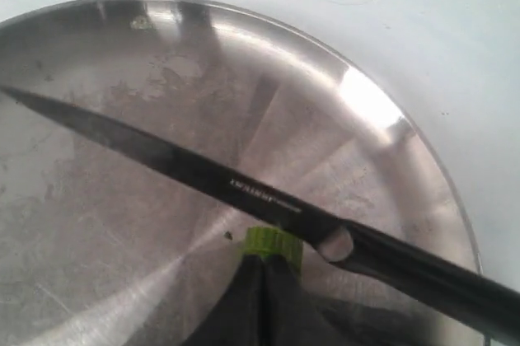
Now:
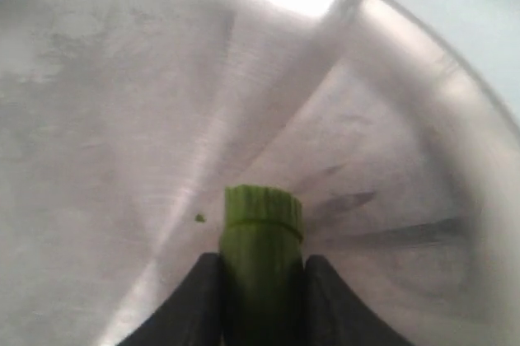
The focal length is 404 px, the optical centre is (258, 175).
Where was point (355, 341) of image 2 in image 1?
on the gripper
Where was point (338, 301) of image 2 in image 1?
on the gripper
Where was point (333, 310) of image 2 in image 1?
on the gripper
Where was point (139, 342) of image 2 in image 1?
on the gripper
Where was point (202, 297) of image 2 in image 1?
on the gripper
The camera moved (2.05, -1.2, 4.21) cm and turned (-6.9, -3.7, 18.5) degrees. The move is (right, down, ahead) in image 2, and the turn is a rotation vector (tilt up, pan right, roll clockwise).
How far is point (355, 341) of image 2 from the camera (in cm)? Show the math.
Same point in image 1: it moves with the camera, so can't triangulate
Depth ≈ 7.4 cm
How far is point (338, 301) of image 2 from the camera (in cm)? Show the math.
Same point in image 1: it moves with the camera, so can't triangulate
Depth ≈ 8.8 cm
